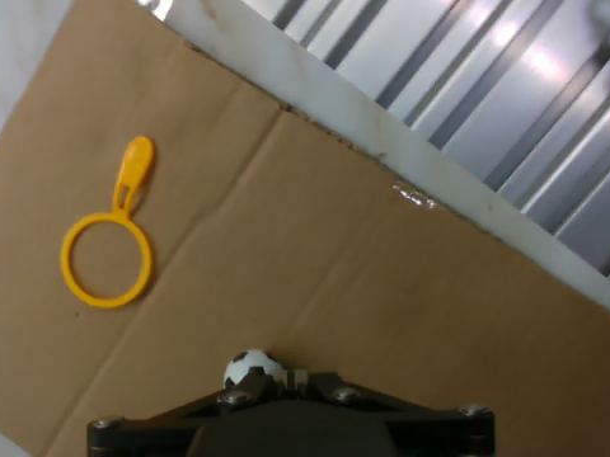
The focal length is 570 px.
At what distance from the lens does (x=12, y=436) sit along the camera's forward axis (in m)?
0.387

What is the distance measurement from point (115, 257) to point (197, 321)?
0.067 m

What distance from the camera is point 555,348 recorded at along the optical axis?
0.323m

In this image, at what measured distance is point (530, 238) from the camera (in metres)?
0.328

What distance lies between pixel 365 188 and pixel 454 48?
0.311 ft

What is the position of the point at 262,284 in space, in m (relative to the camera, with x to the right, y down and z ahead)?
(-0.026, 0.034, 0.350)

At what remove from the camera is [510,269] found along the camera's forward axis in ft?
1.068

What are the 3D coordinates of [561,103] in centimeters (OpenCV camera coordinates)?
(14.3, -7.0, 32.4)

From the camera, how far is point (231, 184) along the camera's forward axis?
34.9 cm

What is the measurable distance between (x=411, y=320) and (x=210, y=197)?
141 mm

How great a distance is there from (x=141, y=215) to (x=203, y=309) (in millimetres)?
71

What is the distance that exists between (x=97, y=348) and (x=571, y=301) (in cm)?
28.8

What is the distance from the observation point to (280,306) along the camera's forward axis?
0.348 m

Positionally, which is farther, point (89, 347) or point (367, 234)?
point (89, 347)

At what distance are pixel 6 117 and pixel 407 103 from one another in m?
0.260

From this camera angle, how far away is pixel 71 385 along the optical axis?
0.376 m

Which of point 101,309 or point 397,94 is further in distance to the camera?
point 101,309

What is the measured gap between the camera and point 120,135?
357 millimetres

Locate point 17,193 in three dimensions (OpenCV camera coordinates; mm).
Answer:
(-187, -23, 373)

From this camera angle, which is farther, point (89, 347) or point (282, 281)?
point (89, 347)

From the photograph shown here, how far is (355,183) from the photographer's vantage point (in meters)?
0.337
